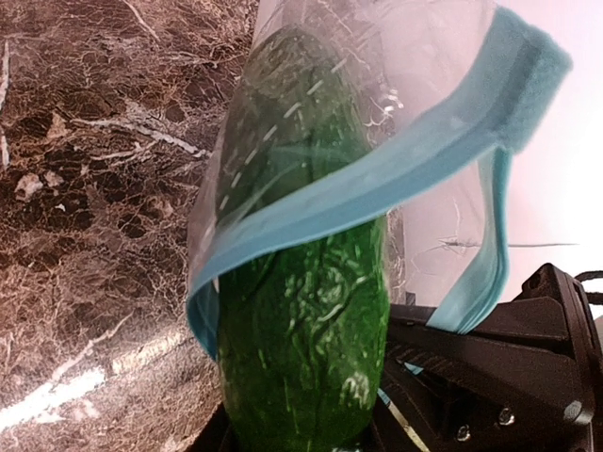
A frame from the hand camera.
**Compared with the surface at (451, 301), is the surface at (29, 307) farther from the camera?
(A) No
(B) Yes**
(B)

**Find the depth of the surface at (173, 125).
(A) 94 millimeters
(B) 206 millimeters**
(B)

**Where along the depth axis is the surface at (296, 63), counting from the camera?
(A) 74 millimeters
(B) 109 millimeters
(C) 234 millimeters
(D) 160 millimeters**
(A)

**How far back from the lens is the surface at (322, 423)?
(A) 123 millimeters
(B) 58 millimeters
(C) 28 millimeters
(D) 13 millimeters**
(B)

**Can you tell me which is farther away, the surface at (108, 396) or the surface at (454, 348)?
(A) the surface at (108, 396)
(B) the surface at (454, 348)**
(A)

